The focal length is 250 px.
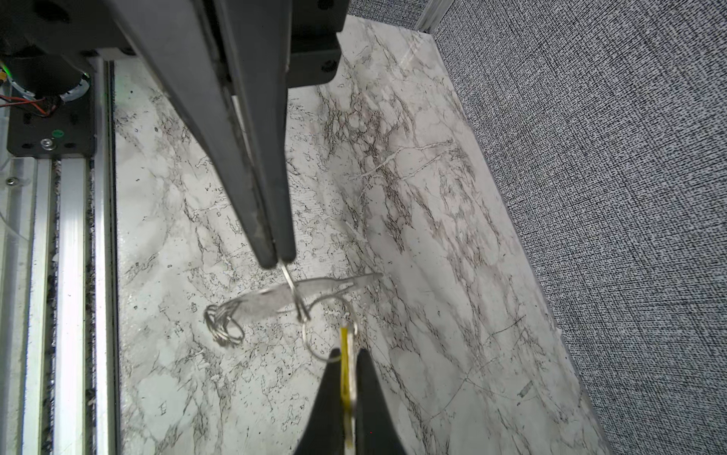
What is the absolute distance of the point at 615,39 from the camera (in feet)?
1.44

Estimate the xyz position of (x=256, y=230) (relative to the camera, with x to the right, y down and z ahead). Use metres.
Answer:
(-0.025, 0.003, 0.065)

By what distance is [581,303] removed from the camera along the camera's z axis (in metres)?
0.52

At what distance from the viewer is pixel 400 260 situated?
43.8 centimetres

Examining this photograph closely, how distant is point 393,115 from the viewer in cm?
55.5

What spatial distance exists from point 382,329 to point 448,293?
0.15 meters

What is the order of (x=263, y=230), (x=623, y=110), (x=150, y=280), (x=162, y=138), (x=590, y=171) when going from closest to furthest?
(x=263, y=230) < (x=150, y=280) < (x=162, y=138) < (x=623, y=110) < (x=590, y=171)

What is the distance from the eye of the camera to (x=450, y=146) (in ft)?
1.95

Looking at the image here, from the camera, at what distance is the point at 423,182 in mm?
522

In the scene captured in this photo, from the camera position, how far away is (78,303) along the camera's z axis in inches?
10.59

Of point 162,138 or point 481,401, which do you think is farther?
point 481,401

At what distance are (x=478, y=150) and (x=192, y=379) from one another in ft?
2.23

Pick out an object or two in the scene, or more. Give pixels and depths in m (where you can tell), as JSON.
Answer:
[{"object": "yellow key", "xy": [345, 378], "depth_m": 0.076}, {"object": "split ring", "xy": [305, 336]}]

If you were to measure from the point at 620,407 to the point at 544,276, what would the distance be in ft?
0.80

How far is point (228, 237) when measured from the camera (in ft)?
1.14

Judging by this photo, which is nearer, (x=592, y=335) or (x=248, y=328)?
(x=248, y=328)

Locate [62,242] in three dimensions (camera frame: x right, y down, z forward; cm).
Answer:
(-32.0, 2.5, 28.0)

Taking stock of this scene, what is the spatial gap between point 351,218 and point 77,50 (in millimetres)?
361
